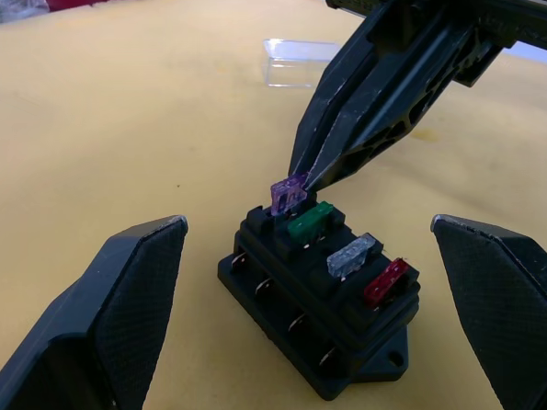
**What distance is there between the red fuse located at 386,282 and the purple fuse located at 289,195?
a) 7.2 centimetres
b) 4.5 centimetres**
b) 4.5 centimetres

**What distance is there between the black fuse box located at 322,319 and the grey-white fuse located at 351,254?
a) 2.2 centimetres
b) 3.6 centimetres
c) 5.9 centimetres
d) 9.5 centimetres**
a) 2.2 centimetres

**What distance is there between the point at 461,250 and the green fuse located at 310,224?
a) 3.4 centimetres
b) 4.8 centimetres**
b) 4.8 centimetres

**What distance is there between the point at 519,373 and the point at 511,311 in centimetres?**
1.1 centimetres.

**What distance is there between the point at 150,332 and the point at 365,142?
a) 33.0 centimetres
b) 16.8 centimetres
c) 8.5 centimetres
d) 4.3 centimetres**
c) 8.5 centimetres

